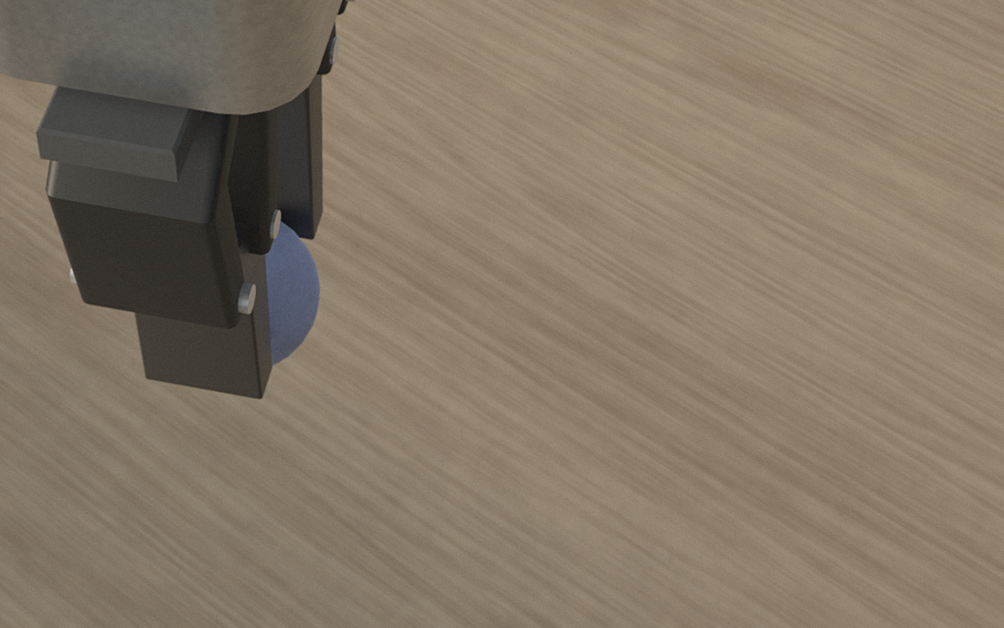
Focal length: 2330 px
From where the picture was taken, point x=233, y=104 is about 302 mm away.
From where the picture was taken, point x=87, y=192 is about 319 mm away.
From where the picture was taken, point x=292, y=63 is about 300 mm away.
